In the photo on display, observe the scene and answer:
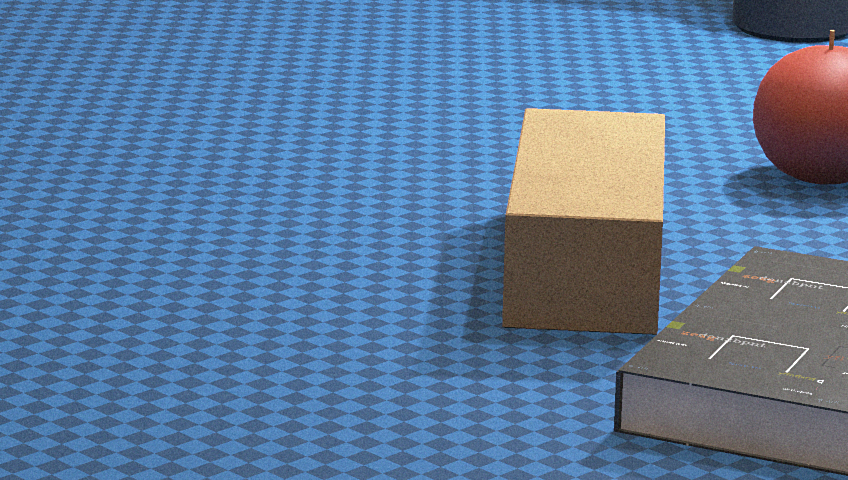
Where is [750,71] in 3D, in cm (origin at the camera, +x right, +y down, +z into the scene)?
(19.8, -10.2, 174.0)

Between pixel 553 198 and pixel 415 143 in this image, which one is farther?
pixel 415 143

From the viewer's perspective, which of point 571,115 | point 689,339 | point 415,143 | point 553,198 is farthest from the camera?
point 415,143

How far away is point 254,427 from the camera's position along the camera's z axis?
1.199m

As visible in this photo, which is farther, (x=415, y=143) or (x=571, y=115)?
(x=415, y=143)

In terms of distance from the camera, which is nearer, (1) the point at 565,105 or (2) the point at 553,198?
(2) the point at 553,198

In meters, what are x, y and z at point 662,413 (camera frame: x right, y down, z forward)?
(0.099, 0.072, 1.192)

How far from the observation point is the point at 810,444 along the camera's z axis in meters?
1.167

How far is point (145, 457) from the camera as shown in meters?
1.167

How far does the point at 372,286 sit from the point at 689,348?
203mm

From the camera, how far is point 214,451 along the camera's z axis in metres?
1.174

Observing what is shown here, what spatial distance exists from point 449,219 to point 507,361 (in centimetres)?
19.9

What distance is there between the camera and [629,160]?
1.377 m

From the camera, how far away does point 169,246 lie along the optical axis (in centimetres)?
141.5

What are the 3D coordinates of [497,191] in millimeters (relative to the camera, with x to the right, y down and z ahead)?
(39, -26, 1508)

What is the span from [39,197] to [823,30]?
0.563 meters

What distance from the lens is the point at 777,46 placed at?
179.7cm

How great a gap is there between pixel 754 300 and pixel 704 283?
0.104m

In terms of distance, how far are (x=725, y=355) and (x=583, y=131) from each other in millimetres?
240

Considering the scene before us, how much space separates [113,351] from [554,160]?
0.240 m

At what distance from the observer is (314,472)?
115.6cm

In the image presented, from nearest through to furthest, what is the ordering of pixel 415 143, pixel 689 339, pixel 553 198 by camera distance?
1. pixel 689 339
2. pixel 553 198
3. pixel 415 143

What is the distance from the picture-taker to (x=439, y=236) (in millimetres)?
1437
